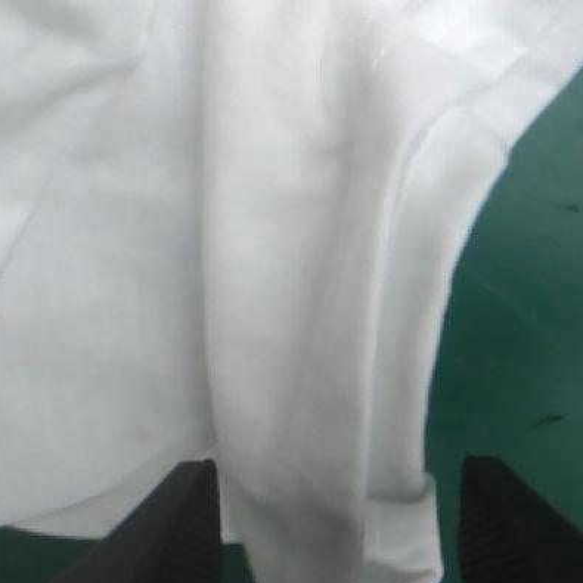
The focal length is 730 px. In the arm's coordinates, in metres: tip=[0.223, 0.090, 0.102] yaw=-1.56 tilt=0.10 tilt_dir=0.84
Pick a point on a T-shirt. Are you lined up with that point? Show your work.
T-shirt: at (158, 232)
Going straight down, the gripper lands at: (338, 456)
Gap right in the picture ≈ -0.037 m
Gap up in the picture ≈ 0.040 m
Picture right, in the arm's axes = (cos(yaw), sin(yaw)) = (cos(-1.56), sin(-1.56)) = (0.011, -1.000)
Picture up, in the arm's axes = (-sin(yaw), cos(yaw)) = (1.000, 0.011)
Move = gap right × picture right + gap up × picture up = -0.037 × (0.011, -1.000) + 0.040 × (1.000, 0.011) = (0.040, 0.037) m
Goal = tip + move = (0.223, 0.090) + (0.040, 0.037) = (0.263, 0.127) m
Length of the move = √(0.040² + 0.037²) = 0.054 m
Lined up (within 0.02 m)? 0.054 ≥ 0.02, so no
